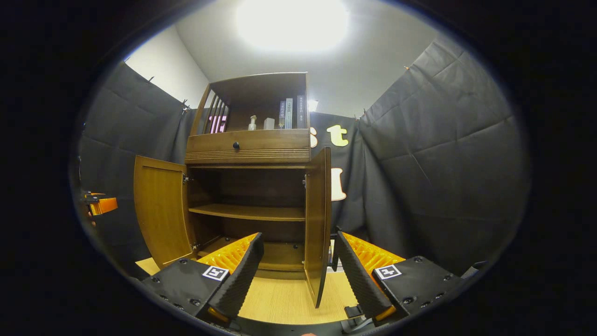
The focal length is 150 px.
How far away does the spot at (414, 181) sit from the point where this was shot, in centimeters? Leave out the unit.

64.6

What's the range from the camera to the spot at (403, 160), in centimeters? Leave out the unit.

74.9

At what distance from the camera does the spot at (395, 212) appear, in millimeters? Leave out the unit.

816

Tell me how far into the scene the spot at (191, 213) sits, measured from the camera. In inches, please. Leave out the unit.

22.1

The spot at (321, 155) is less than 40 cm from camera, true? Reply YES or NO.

YES

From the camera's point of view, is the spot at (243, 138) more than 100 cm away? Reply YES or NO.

NO

